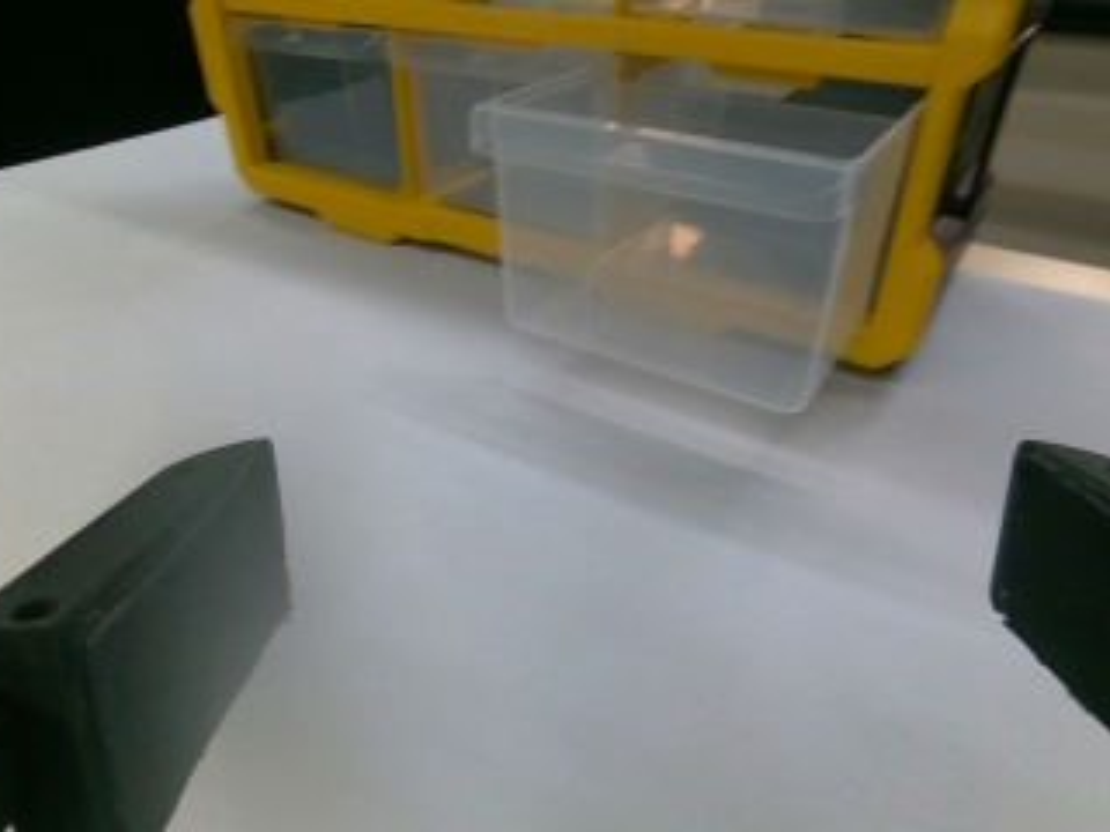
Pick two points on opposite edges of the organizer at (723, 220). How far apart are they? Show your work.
Physical size: about 35.8 cm
Opposite edges: (286, 204), (983, 204)
Apparent size = 983 - 286 = 697 px
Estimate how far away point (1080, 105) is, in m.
1.167
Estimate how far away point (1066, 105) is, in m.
1.175
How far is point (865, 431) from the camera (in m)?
0.264
